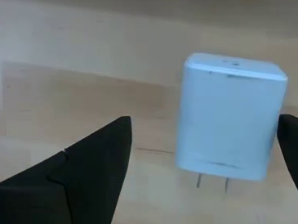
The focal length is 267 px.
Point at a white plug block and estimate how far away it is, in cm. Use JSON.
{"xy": [230, 116], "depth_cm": 10.1}
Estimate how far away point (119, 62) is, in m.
0.13
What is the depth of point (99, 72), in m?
0.13
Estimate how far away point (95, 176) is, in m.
0.07
